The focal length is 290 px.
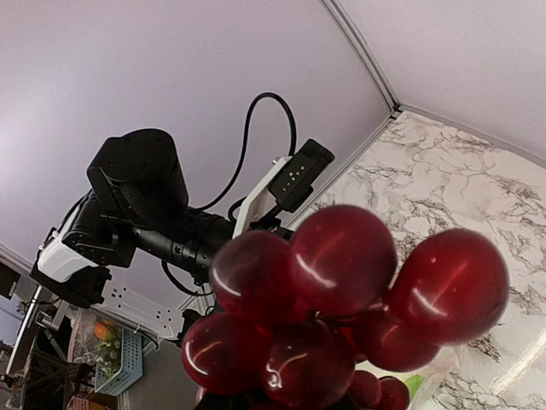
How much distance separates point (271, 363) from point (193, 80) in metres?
0.626

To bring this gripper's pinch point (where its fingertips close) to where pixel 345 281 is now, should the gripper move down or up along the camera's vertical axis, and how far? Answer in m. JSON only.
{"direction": "up", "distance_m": 0.035}

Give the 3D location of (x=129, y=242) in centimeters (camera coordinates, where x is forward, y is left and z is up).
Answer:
(25.7, 12.9, -3.7)

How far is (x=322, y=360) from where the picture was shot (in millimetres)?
62

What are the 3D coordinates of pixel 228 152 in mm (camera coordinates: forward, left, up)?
(689, 89, 119)

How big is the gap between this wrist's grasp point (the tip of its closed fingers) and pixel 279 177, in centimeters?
13.9

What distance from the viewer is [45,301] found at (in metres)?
0.730

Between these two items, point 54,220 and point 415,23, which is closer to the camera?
point 415,23

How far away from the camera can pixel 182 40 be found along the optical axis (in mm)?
542

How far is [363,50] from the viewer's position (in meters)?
0.661

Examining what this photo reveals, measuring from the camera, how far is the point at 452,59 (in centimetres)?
44.0

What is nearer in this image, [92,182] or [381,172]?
[92,182]

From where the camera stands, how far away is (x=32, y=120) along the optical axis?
484mm

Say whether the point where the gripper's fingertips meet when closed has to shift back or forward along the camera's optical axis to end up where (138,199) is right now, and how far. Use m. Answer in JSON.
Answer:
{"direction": "forward", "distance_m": 0.100}

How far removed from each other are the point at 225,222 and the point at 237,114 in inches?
18.22

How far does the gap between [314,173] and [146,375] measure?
2.927 ft

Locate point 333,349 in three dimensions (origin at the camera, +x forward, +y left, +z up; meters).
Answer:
(0.065, -0.016, -0.036)

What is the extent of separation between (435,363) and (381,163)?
459mm

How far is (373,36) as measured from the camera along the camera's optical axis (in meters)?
0.600

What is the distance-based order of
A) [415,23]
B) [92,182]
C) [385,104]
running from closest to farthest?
[92,182] → [415,23] → [385,104]

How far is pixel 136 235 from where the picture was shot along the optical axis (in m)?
0.253

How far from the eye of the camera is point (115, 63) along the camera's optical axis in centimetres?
51.1

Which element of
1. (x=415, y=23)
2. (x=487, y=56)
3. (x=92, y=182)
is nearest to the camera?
(x=92, y=182)

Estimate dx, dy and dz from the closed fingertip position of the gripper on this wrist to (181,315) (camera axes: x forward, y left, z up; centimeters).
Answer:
(47.7, 17.8, -18.4)

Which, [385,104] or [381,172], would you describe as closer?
[381,172]

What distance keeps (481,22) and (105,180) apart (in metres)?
0.539

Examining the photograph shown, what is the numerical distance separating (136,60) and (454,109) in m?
0.705
